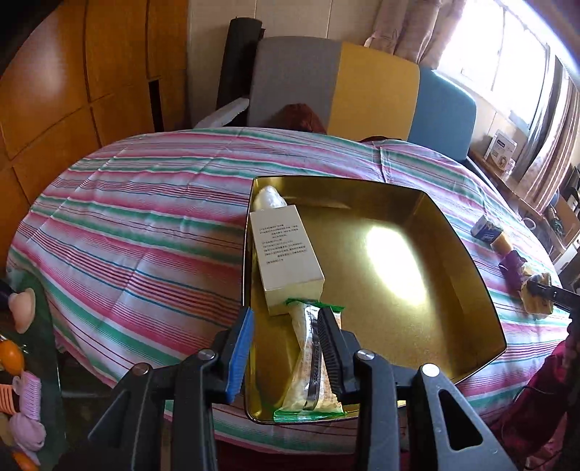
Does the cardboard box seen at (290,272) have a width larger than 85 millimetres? Nope.
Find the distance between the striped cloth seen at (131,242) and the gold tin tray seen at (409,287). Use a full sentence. The segment joining the striped cloth seen at (131,242) and the gold tin tray seen at (409,287) has a length of 381 millimetres.
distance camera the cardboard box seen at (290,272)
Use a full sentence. In camera coordinates, the cardboard box seen at (290,272) has a depth of 186 millimetres.
